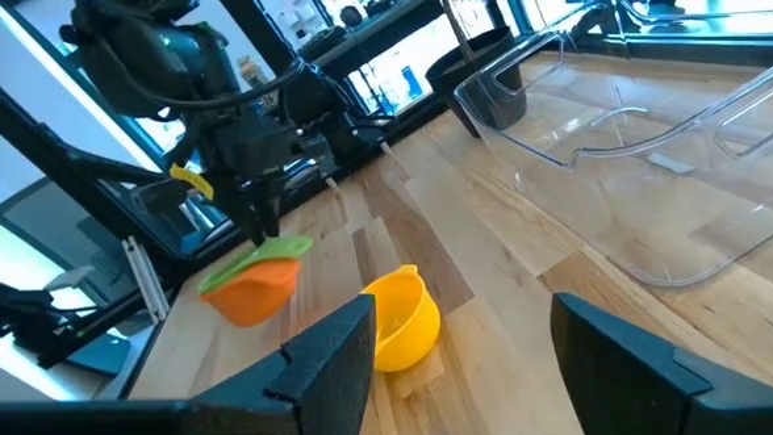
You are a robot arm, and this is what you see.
- How far does the TCP still need to travel forward to reach the level of the orange cup located at [250, 297] (inches)? Return JSON.
- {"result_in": 9.8}
- How far is the yellow plastic measuring cup located at [392, 291] in front of your fingers, counting only the gripper's forward direction (inches)? Return JSON.
- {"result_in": 8.1}
- I need to line up with the yellow plastic measuring cup located at [392, 291]. How far sideways (inches)? Return JSON. Use signs: + is right.
- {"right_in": -1.5}
- Operator question: is the orange cup located at [250, 297] on the right of the gripper? Return JSON.
- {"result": false}
